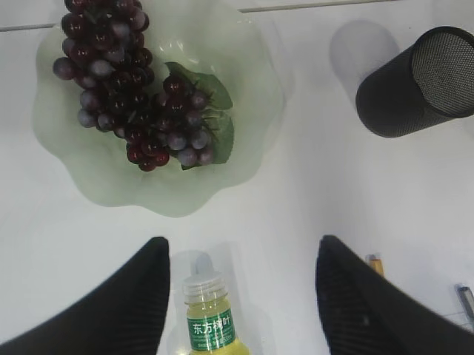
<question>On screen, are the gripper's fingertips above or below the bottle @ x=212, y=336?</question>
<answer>The gripper's fingertips appear above the bottle @ x=212, y=336 in the image.</answer>
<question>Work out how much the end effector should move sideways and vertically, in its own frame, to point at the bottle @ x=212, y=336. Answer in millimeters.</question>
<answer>It's 24mm left and 176mm down in the gripper's frame.</answer>
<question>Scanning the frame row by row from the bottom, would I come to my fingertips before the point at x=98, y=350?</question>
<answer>No.</answer>
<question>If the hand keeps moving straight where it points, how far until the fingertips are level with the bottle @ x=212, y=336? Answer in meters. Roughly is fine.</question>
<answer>The bottle @ x=212, y=336 is 0.14m ahead.</answer>
